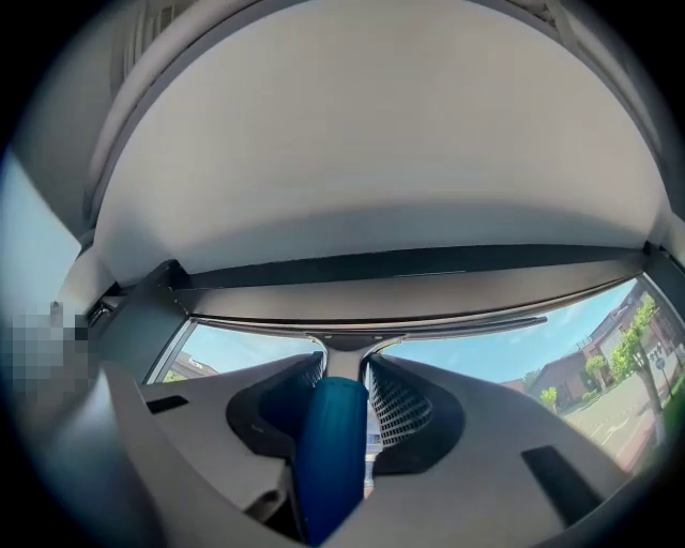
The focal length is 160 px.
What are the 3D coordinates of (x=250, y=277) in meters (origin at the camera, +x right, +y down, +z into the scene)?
(-0.130, 0.000, 0.197)

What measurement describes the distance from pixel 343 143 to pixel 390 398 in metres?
0.17

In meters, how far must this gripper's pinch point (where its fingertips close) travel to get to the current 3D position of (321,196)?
0.13

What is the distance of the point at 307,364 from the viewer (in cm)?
7.8

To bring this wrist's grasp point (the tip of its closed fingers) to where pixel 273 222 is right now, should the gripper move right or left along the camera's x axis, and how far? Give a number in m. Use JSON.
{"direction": "left", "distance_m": 0.071}

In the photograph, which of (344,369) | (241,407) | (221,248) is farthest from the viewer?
(221,248)

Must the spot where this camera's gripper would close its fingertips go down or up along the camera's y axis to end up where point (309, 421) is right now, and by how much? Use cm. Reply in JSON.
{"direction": "down", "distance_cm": 2.1}

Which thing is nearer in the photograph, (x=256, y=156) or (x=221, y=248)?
(x=256, y=156)

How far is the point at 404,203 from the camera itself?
0.14m

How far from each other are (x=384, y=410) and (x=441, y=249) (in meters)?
0.15

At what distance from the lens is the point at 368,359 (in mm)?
93

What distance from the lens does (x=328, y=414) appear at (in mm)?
66

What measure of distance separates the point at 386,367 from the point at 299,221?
0.480ft

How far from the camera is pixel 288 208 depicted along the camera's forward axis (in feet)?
0.47

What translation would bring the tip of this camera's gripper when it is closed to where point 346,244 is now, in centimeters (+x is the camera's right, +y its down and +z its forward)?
(0.5, -8.8, 6.1)

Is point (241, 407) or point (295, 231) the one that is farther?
point (295, 231)

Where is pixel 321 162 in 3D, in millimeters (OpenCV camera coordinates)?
(-22, -96, 116)

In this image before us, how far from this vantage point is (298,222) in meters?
0.15

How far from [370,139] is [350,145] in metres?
0.02

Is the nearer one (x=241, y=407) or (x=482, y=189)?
(x=241, y=407)

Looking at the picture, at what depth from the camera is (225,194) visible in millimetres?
134

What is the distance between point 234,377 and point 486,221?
230 millimetres

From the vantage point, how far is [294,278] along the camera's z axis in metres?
0.19

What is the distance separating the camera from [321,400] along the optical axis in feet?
0.24

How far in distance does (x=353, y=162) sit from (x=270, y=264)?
0.15 metres

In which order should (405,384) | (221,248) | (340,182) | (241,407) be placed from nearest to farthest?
(241,407) < (405,384) < (340,182) < (221,248)

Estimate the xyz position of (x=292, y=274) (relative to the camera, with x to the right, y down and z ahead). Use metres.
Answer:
(-0.067, -0.004, 0.188)
